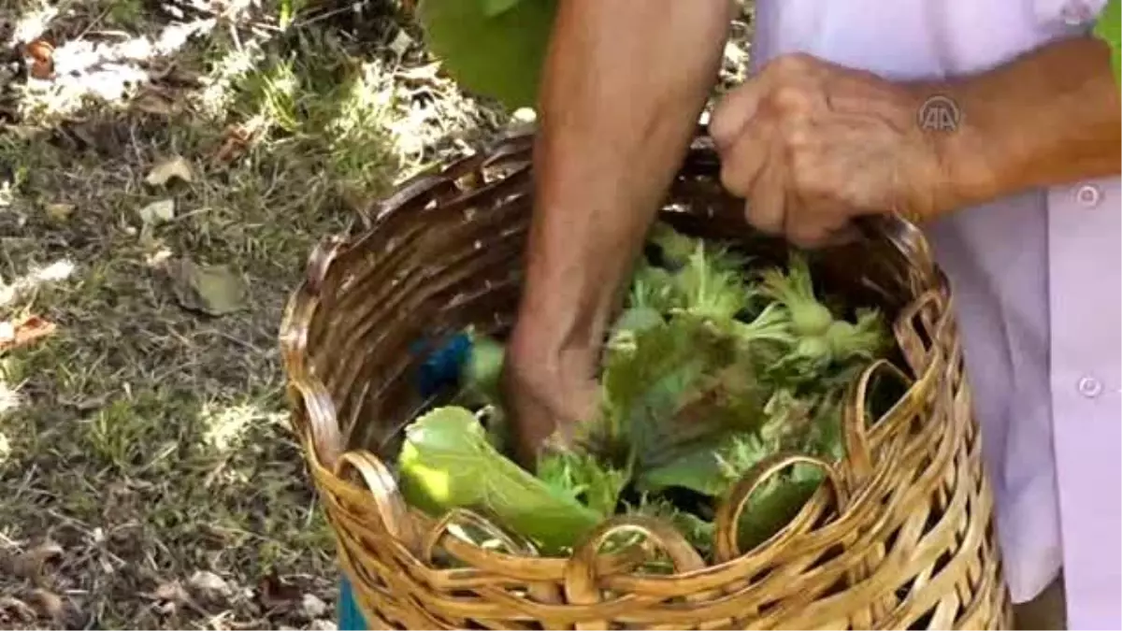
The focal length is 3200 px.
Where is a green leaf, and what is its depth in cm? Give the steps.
Position in the image: (484, 480)
Opposite edges: (406, 438), (583, 535)
Apparent size = sqrt((583 - 406)^2 + (535 - 438)^2) = 202 px
Real size ≈ 10.0 cm
Distance from the camera = focal length * real size / apparent size = 3200 * 10.0 / 202 = 158.4 cm
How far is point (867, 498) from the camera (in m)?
1.48
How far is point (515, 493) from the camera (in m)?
1.57
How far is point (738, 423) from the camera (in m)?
1.66
